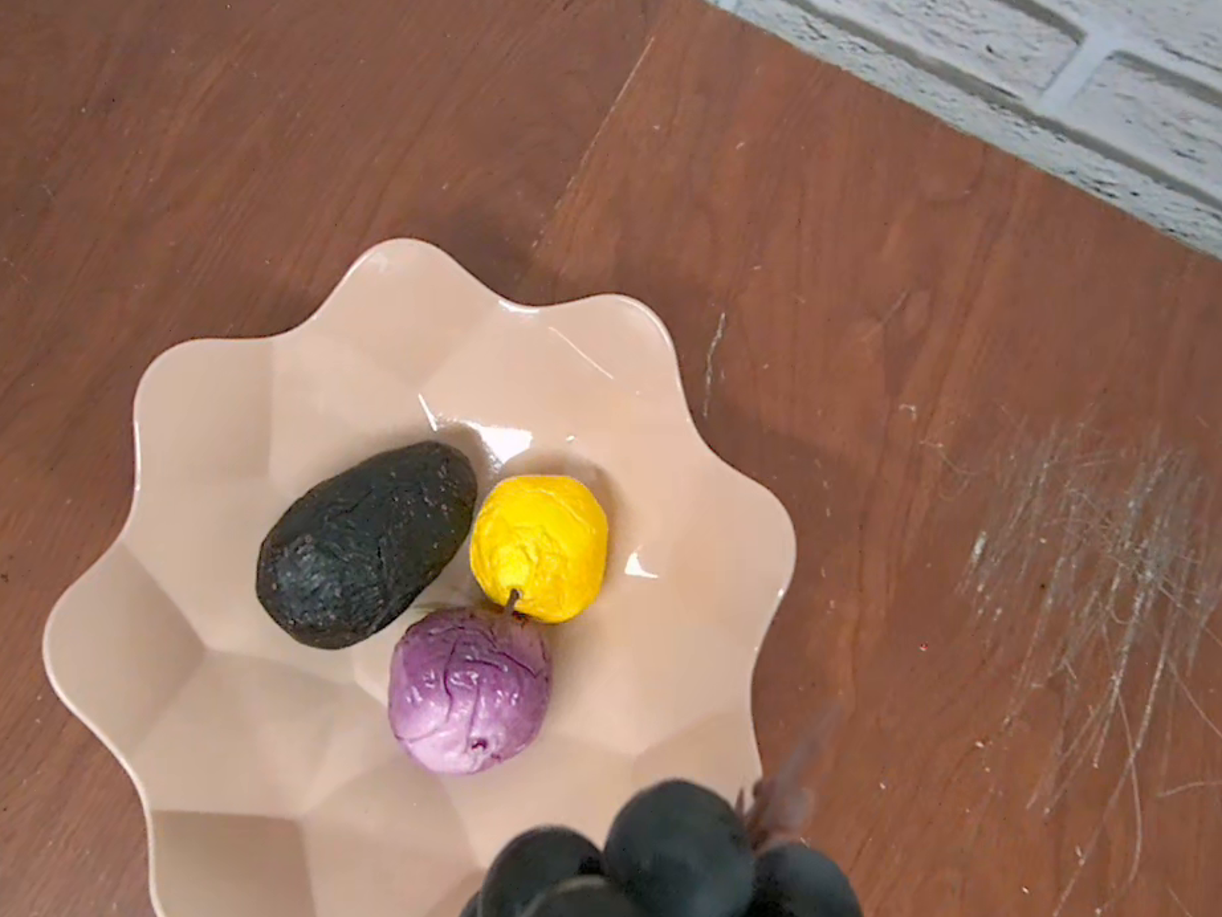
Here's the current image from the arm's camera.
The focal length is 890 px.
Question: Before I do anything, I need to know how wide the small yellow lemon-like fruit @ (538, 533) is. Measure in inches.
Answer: 2.1in

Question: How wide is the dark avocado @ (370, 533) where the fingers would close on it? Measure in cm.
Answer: 5.1cm

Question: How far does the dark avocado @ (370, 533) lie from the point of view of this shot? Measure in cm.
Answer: 31.6cm

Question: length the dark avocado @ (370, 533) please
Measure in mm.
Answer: 88mm

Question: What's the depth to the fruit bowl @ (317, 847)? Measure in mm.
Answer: 317mm

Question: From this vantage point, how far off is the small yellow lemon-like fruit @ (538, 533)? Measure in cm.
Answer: 33.6cm

